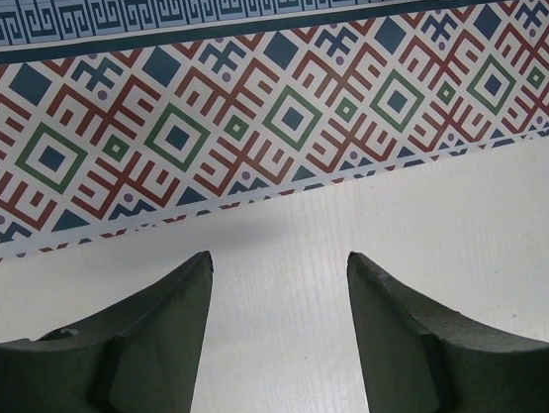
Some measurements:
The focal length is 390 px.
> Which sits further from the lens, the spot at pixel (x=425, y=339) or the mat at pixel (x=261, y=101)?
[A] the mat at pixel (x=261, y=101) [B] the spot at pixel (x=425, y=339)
[A]
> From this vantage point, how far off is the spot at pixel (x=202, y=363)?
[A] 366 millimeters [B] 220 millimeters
[B]
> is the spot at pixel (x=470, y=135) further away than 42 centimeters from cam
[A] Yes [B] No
[B]
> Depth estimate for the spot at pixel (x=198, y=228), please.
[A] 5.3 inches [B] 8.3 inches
[B]
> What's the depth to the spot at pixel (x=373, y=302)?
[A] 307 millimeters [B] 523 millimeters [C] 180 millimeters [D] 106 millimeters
[D]
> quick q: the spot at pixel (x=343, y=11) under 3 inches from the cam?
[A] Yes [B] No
[B]
